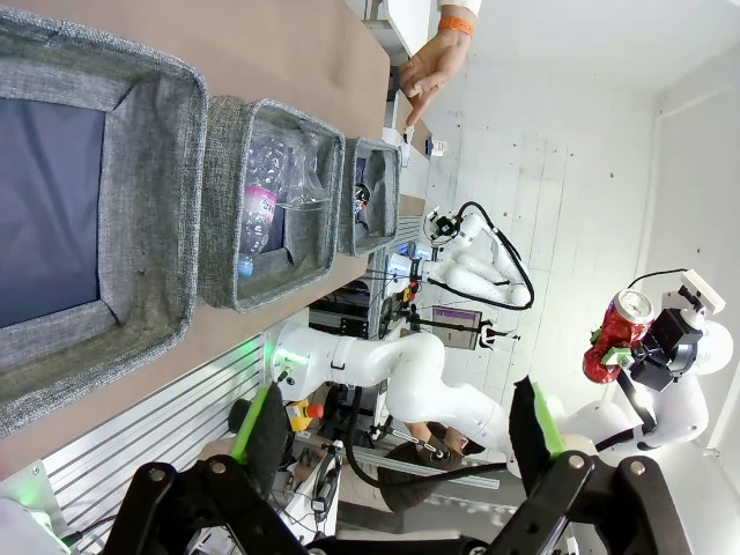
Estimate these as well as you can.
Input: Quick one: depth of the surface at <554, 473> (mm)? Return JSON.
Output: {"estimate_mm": 90}
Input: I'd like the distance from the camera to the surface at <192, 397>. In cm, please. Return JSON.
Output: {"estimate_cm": 69}
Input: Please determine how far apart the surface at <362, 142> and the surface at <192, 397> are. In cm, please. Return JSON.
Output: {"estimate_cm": 56}
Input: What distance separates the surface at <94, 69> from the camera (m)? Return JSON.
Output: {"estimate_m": 0.24}
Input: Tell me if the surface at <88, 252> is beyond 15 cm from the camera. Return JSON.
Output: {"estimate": true}
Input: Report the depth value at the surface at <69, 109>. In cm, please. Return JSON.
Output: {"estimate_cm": 24}
